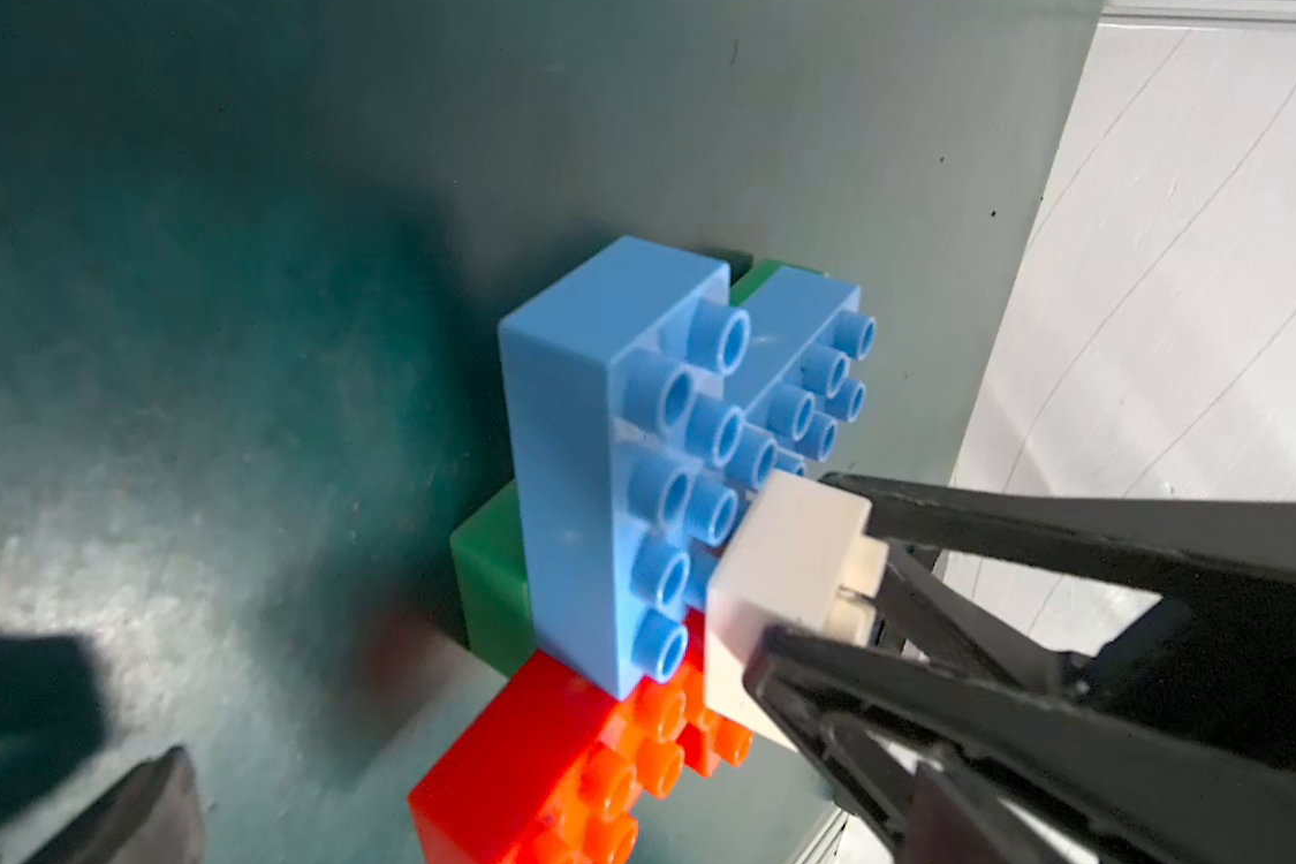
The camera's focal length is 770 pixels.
gripper aperture needed for the blue brick at [629, 343]? Answer in millimetres. Digits only.
=> 32
how far away is the green lego brick at [491, 539] from the camera in this shot
Answer in millimetres. Digits only.
=> 140
Guess the length of the blue brick at [629, 343]. Answer in millimetres. Digits only.
=> 68
Estimate depth: the blue brick at [629, 343]. Answer in millimetres. Digits only.
=> 103
